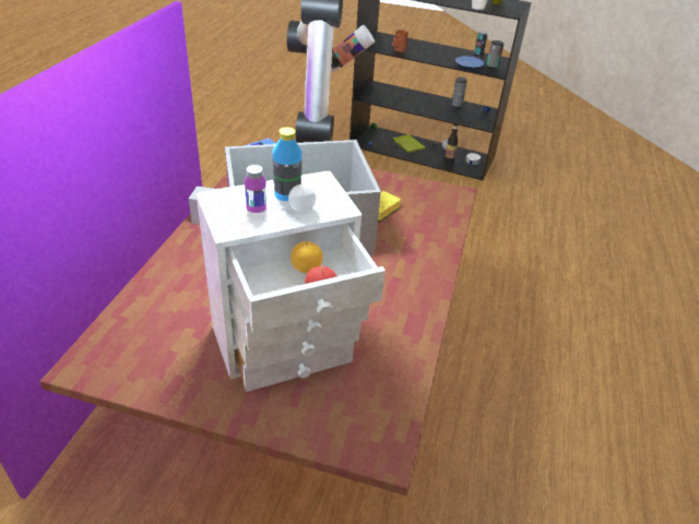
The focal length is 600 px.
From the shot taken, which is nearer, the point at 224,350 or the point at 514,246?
the point at 224,350

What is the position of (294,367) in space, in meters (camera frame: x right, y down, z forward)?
(-0.124, 0.237, 1.344)

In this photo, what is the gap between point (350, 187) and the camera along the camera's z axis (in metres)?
1.944

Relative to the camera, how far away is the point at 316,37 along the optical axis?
1.857 metres

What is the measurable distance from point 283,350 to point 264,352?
4.2 cm

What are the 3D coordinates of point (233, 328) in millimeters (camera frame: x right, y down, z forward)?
(-258, 146, 1323)

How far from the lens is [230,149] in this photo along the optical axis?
69.53 inches

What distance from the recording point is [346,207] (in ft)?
4.074

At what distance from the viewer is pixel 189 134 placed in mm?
2241

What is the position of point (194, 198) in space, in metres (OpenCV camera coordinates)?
(-0.460, -0.190, 1.777)

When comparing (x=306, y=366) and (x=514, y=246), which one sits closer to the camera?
(x=306, y=366)

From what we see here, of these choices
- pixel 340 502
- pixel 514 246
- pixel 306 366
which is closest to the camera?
pixel 306 366

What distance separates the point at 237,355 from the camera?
53.12 inches

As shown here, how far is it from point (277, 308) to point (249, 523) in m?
0.976

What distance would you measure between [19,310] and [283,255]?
808 millimetres

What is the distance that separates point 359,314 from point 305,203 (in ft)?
0.843

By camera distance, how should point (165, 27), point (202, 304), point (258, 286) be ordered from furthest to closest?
1. point (165, 27)
2. point (202, 304)
3. point (258, 286)

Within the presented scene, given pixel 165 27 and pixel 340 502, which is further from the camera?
pixel 165 27

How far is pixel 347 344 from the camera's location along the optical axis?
4.495 feet

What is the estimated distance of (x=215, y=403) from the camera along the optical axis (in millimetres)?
1321

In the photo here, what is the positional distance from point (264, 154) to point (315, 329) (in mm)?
804

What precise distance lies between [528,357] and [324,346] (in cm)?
127.1

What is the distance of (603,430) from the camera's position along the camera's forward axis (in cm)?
207.1
